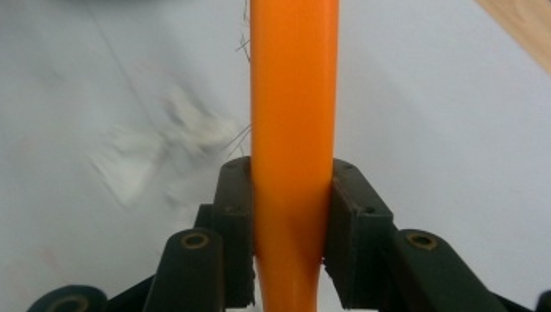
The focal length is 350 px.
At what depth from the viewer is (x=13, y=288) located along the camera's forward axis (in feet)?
0.62

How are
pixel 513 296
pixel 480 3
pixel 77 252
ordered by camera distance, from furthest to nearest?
pixel 480 3, pixel 513 296, pixel 77 252

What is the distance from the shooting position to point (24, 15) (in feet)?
0.85

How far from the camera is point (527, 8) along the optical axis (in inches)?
14.03

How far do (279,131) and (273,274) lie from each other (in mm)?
39

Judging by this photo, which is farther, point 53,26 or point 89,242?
point 53,26

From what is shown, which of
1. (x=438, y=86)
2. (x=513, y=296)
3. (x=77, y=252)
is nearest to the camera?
(x=77, y=252)

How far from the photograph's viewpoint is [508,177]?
26.1 cm

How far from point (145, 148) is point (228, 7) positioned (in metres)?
0.14

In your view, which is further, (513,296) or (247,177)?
(513,296)

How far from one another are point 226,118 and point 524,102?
23.8 centimetres

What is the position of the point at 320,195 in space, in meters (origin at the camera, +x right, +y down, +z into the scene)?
(0.012, 0.010, 0.090)

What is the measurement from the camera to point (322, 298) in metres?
0.21

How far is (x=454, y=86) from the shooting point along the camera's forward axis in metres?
0.28

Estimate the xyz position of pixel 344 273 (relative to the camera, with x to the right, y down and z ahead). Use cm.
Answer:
(1.6, 2.7, 8.0)

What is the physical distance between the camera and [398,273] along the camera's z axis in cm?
6.8

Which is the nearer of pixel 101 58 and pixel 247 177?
pixel 247 177

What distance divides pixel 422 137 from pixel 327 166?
199mm

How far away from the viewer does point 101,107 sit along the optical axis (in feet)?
0.79

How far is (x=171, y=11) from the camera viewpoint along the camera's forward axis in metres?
0.28

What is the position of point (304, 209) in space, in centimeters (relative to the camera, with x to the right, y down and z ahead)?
(0.7, 1.4, 9.0)

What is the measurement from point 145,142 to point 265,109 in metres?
0.17

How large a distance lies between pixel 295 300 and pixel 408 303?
3.9 cm
